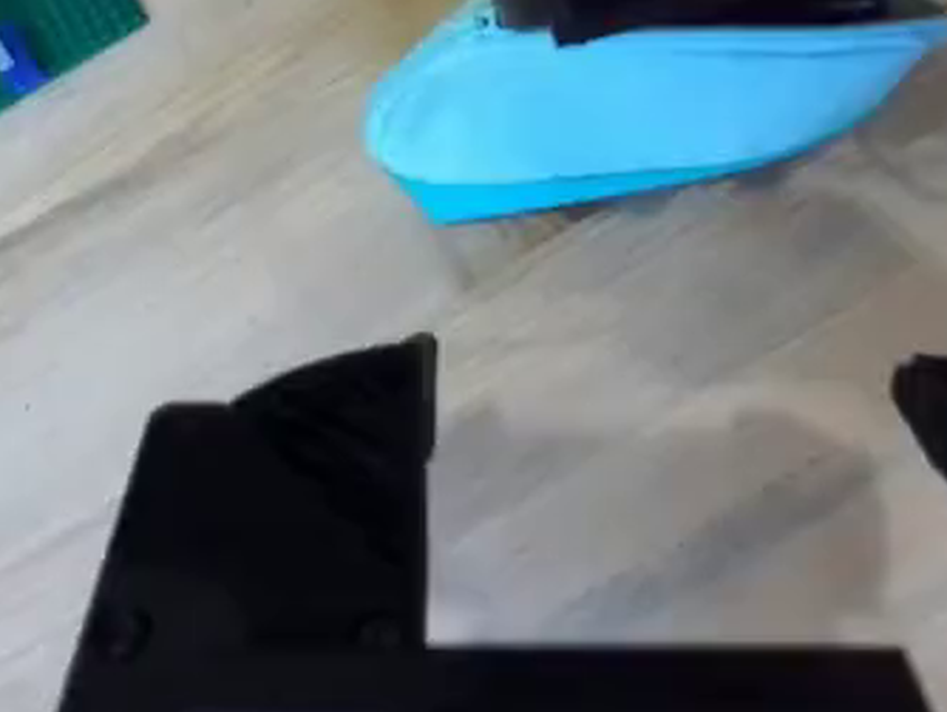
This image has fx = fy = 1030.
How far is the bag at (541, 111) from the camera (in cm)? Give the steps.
Physical size ≈ 19.2 cm
Endpoints: (368, 103), (852, 126)
Size in the image = √((852 - 368)² + (126 - 103)²) = 485 px
Distance from the camera = focal length × physical size / size in the image = 1030 × 19.2 / 485 = 40.8 cm
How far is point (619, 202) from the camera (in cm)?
46.1
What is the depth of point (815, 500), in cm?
42.7
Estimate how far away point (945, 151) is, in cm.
45.0
